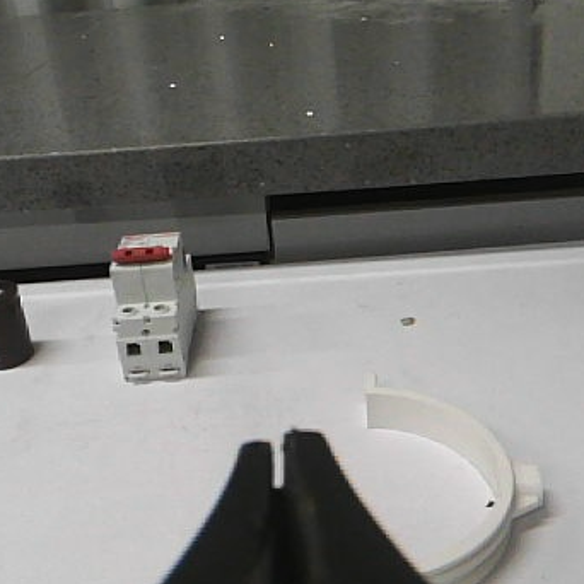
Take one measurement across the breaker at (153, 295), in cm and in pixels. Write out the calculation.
Actual size: about 8.3 cm
Endpoints: (149, 233), (159, 378)
Apparent size = sqrt((159 - 149)^2 + (378 - 233)^2) = 145 px
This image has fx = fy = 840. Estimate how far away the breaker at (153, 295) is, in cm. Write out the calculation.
Distance from the camera = focal length * actual size / apparent size = 840 * 8.3 / 145 = 48.1 cm
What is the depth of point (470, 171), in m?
0.548
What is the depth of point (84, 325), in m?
0.545
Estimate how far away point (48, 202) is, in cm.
56.5
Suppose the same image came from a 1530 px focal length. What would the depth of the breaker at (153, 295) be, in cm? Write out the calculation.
Distance from the camera = focal length * actual size / apparent size = 1530 * 8.3 / 145 = 87.6 cm
